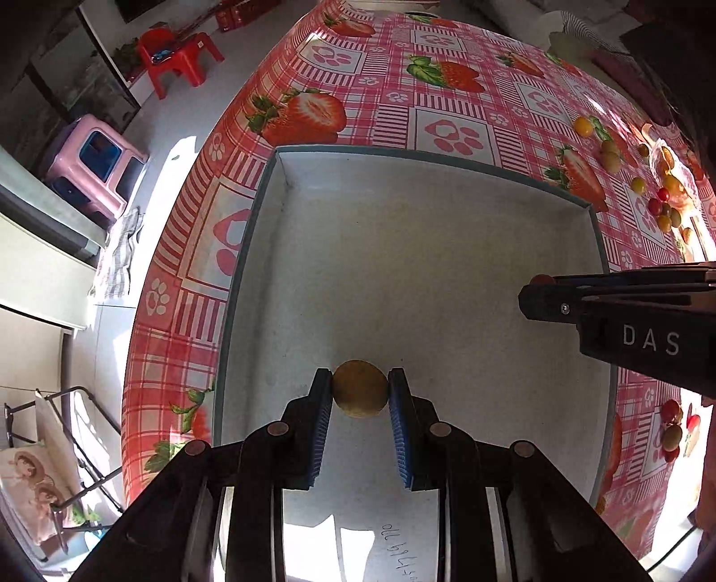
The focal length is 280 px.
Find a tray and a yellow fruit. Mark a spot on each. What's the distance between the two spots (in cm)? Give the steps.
Tray: at (251, 251), depth: about 12.0 cm
Yellow fruit: at (360, 388), depth: about 11.5 cm
Difference in the image plane: about 8.0 cm
Depth difference = 12.0 - 11.5 = 0.5 cm
Total distance = sqrt(difference in the image plane^2 + depth difference^2) = sqrt(8.0^2 + 0.5^2) = 8.0 cm
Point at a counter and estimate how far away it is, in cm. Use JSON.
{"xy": [448, 90], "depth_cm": 19.9}
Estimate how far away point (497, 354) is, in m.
0.14
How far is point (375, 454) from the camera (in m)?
0.13
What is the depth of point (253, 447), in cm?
6.7
